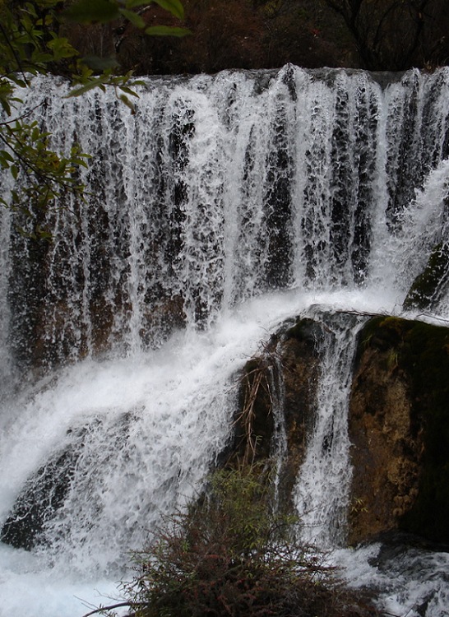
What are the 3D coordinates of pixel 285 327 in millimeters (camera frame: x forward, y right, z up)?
(5625, 531, -160)

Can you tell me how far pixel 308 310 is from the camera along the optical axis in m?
5.71

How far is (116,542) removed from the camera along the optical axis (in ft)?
17.1

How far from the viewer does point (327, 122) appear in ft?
23.6

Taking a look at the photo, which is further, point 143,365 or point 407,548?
point 143,365

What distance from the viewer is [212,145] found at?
24.1ft

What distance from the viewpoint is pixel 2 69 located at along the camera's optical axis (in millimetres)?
2531

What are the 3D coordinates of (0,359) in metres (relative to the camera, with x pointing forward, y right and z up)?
(7.55, -2.61, -0.59)

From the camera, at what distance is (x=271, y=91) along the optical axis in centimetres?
730

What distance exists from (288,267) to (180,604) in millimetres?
4687

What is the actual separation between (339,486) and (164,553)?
166 centimetres

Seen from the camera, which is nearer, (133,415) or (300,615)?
(300,615)

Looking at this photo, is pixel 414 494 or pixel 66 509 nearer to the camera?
pixel 414 494

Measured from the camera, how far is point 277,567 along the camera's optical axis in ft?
10.6

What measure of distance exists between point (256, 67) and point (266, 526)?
776cm

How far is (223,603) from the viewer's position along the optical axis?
9.86ft

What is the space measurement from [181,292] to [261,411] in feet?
8.25

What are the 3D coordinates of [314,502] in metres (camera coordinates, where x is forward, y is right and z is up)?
(4.76, 0.66, -1.42)

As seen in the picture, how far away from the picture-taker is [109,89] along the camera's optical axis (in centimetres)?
714

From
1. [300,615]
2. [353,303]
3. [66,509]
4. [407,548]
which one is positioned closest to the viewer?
[300,615]

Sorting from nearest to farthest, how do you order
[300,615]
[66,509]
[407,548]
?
1. [300,615]
2. [407,548]
3. [66,509]

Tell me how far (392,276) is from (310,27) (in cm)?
538

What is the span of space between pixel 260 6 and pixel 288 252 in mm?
5514
